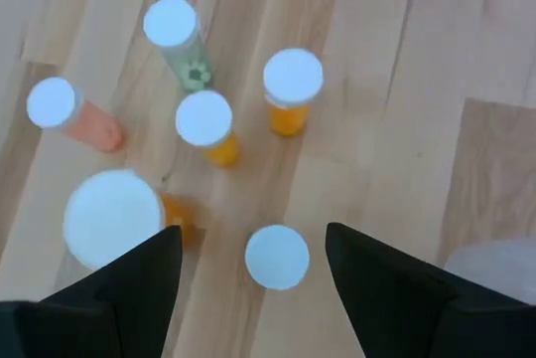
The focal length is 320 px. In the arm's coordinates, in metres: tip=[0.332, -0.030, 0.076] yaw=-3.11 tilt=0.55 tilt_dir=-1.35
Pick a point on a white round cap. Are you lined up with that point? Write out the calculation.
White round cap: pixel (277, 254)
Going straight down, the gripper lands at: (253, 239)
Error right in the picture ≈ 0.010 m
Error up in the picture ≈ -0.005 m
Picture right, in the arm's axes = (cos(yaw), sin(yaw)) = (cos(-3.11), sin(-3.11)) = (-1.000, -0.032)
Picture up, in the arm's axes = (-sin(yaw), cos(yaw)) = (0.032, -1.000)
Move = error right × picture right + error up × picture up = 0.010 × (-1.000, -0.032) + (-0.005) × (0.032, -1.000) = (-0.010, 0.005) m
Target = tip + move = (0.332, -0.030) + (-0.010, 0.005) = (0.322, -0.025) m
Length of the move = √((-0.010)² + 0.005²) = 0.011 m
Lined up (within 0.02 m)? 0.011 < 0.02, so yes
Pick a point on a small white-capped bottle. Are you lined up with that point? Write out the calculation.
Small white-capped bottle: pixel (172, 23)
Going straight down, the gripper lands at: (253, 239)
Error right in the picture ≈ -0.037 m
Error up in the picture ≈ 0.103 m
Picture right, in the arm's axes = (cos(yaw), sin(yaw)) = (cos(-3.11), sin(-3.11)) = (-1.000, -0.032)
Picture up, in the arm's axes = (-sin(yaw), cos(yaw)) = (0.032, -1.000)
Move = error right × picture right + error up × picture up = -0.037 × (-1.000, -0.032) + 0.103 × (0.032, -1.000) = (0.040, -0.102) m
Target = tip + move = (0.332, -0.030) + (0.040, -0.102) = (0.372, -0.132) m
Length of the move = √(0.040² + (-0.102)²) = 0.110 m
Lined up (within 0.02 m)? 0.110 ≥ 0.02, so no
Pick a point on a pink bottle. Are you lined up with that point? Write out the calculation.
Pink bottle: pixel (62, 110)
Going straight down, the gripper lands at: (253, 239)
Error right in the picture ≈ -0.092 m
Error up in the picture ≈ 0.063 m
Picture right, in the arm's axes = (cos(yaw), sin(yaw)) = (cos(-3.11), sin(-3.11)) = (-1.000, -0.032)
Picture up, in the arm's axes = (-sin(yaw), cos(yaw)) = (0.032, -1.000)
Move = error right × picture right + error up × picture up = -0.092 × (-1.000, -0.032) + 0.063 × (0.032, -1.000) = (0.094, -0.060) m
Target = tip + move = (0.332, -0.030) + (0.094, -0.060) = (0.426, -0.090) m
Length of the move = √(0.094² + (-0.060)²) = 0.112 m
Lined up (within 0.02 m)? 0.112 ≥ 0.02, so no
